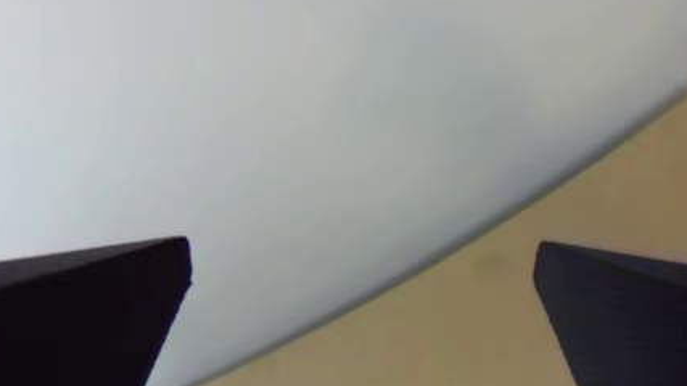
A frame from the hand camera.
<question>how far away is the spot at pixel [504, 172] from the camera in this shot
I need it in cm.</question>
<answer>59.9 centimetres</answer>
<question>From this vantage point, how far off is the spot at pixel [320, 8] (cm)?</question>
<answer>46.0 centimetres</answer>
<question>Could you estimate how far the spot at pixel [277, 171] is from the camera (cm)?</question>
<answer>55.1 centimetres</answer>
<question>What's the camera's distance to the spot at pixel [69, 359] (cm)?</question>
<answer>6.9 centimetres</answer>
<question>What's the camera's distance to the spot at pixel [504, 367] (cm)?</question>
<answer>48.5 centimetres</answer>
<question>The spot at pixel [280, 174]: more than 25 centimetres from the lens or not?</question>
<answer>yep</answer>
<question>Can you estimate how far the spot at pixel [277, 171] is from the spot at pixel [504, 367] (cm)?</question>
<answer>29.2 centimetres</answer>
<question>Is the spot at pixel [449, 100] in excess of 20 centimetres from the lens?</question>
<answer>yep</answer>
